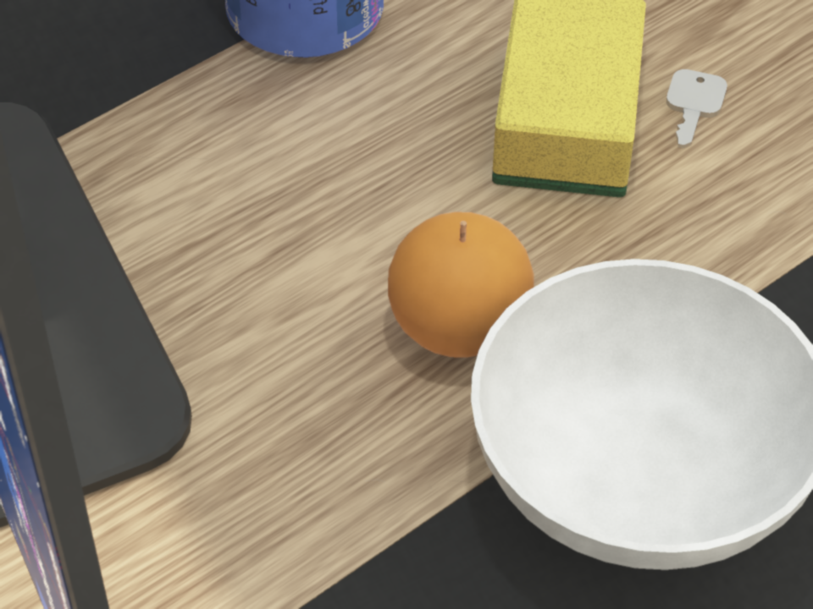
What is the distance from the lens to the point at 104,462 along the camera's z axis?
74.1 centimetres

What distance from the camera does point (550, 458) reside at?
749mm

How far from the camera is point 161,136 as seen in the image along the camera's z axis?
34.16 inches

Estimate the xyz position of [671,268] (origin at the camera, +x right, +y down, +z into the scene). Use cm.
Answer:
(10.6, -1.4, 75.5)

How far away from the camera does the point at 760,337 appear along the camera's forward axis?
75.1cm

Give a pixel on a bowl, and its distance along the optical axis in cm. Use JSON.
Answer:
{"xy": [648, 413], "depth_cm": 76.5}

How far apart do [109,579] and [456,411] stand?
15.5 cm

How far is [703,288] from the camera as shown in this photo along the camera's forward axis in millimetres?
757

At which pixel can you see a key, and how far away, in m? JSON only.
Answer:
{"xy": [694, 100], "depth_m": 0.880}

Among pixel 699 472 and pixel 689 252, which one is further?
pixel 689 252

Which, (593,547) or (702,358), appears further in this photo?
(702,358)

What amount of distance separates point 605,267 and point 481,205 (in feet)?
0.34

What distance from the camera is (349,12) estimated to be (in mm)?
881

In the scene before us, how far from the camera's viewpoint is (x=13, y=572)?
720 mm

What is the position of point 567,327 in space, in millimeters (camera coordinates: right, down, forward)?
(65, 9, 764)

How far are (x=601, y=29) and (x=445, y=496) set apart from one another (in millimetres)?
244

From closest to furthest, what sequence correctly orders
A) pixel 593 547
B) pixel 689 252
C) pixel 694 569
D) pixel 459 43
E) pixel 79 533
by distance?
pixel 79 533 → pixel 593 547 → pixel 694 569 → pixel 689 252 → pixel 459 43

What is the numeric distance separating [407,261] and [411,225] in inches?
3.06

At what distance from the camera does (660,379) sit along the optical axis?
0.77 m
